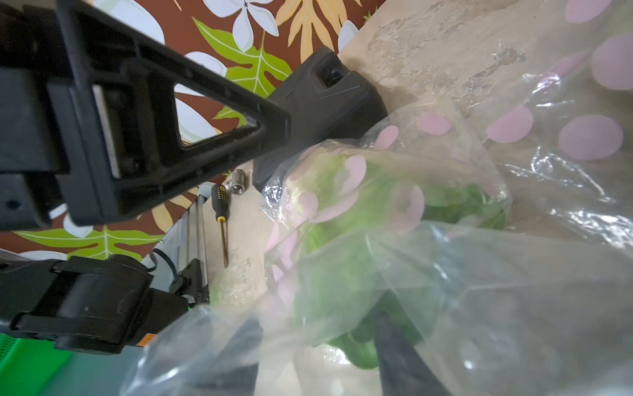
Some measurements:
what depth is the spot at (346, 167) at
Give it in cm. 17.5 cm
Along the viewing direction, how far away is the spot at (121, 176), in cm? 7.6 cm
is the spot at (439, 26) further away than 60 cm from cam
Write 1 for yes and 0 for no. 0
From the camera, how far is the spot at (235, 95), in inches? 3.7 in
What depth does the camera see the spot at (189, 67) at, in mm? 81 mm
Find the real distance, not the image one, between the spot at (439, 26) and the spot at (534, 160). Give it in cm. 27.9 cm
